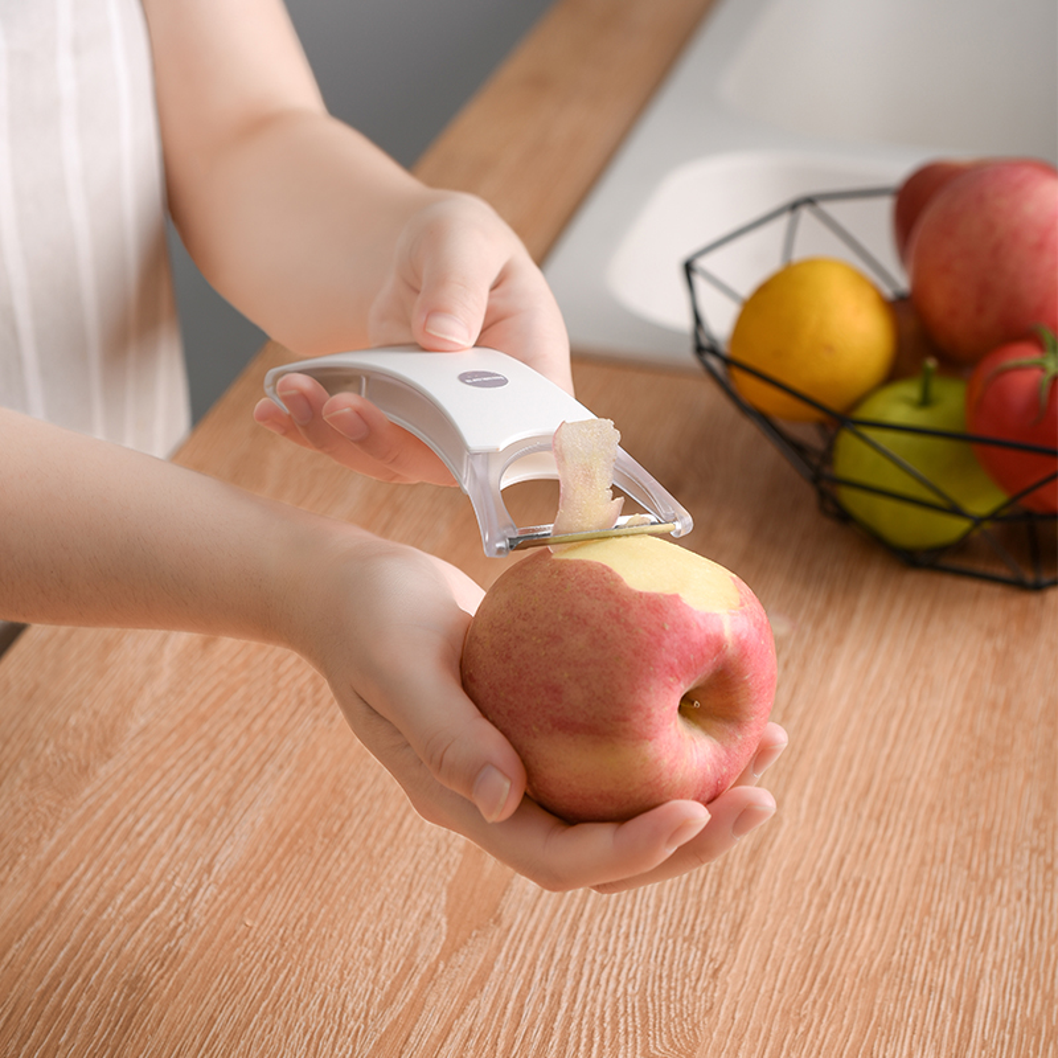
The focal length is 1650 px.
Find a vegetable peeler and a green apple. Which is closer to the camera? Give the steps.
Vegetable peeler: at (483, 429), depth ≈ 46.6 cm
Green apple: at (913, 464), depth ≈ 61.6 cm
Compare the depths: 46.6 < 61.6
Closer: vegetable peeler
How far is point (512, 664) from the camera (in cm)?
44.8
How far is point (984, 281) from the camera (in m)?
0.63
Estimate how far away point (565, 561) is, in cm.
46.1
